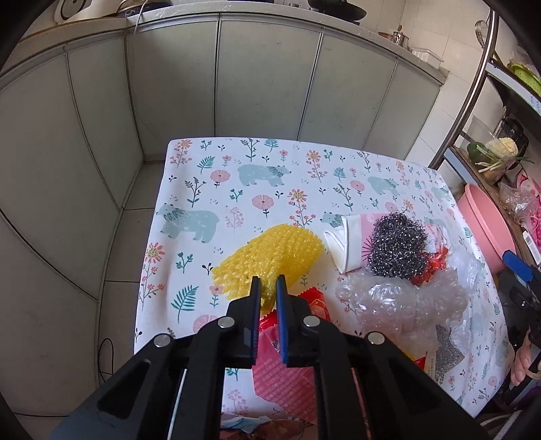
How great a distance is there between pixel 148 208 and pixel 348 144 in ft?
3.414

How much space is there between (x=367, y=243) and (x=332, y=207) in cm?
6.8

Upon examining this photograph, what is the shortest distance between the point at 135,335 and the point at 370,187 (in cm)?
32.1

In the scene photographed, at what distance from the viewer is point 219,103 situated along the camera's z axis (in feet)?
2.453

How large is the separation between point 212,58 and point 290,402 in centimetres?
93.4

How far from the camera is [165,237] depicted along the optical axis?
6.85 inches

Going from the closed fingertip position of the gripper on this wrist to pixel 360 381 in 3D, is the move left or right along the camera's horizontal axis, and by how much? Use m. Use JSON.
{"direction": "right", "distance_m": 0.034}

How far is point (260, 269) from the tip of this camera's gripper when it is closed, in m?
0.012

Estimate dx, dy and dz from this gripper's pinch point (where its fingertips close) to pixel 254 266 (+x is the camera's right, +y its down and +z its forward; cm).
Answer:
(-1.0, -1.0, 0.9)

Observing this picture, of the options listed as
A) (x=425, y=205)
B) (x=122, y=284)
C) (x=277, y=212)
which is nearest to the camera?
(x=277, y=212)

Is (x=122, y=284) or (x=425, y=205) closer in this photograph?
(x=425, y=205)

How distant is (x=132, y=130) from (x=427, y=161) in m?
1.584

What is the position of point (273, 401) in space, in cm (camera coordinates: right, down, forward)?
(0.2, 10.8, 9.9)

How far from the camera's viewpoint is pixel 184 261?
6.61 inches

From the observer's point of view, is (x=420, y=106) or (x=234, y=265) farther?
(x=420, y=106)

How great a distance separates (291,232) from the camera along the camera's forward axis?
165 mm

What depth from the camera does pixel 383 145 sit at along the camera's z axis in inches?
40.27

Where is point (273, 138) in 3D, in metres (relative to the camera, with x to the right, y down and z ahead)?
(0.020, -0.447, 0.943)

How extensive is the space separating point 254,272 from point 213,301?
46 millimetres

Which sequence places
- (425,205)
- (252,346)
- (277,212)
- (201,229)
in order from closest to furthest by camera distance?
(252,346), (201,229), (277,212), (425,205)

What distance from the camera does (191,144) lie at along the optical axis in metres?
0.252

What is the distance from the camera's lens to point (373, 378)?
0.050 metres

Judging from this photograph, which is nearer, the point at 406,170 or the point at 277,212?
the point at 277,212

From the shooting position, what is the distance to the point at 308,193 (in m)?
0.239

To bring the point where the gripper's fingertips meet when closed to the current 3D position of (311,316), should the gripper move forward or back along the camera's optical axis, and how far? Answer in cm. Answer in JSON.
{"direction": "back", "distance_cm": 4.9}

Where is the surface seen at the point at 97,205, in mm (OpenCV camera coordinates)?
(-567, -83, 510)

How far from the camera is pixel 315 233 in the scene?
8.17 inches
